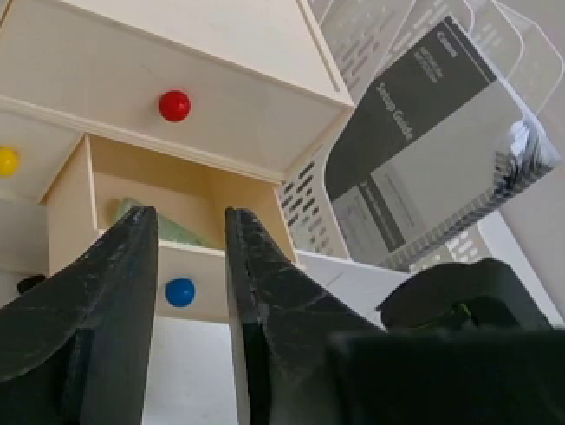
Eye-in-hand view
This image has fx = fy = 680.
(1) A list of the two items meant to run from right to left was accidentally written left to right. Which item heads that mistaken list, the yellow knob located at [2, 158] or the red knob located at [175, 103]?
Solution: the yellow knob
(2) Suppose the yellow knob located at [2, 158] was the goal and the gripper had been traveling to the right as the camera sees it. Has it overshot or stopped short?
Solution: overshot
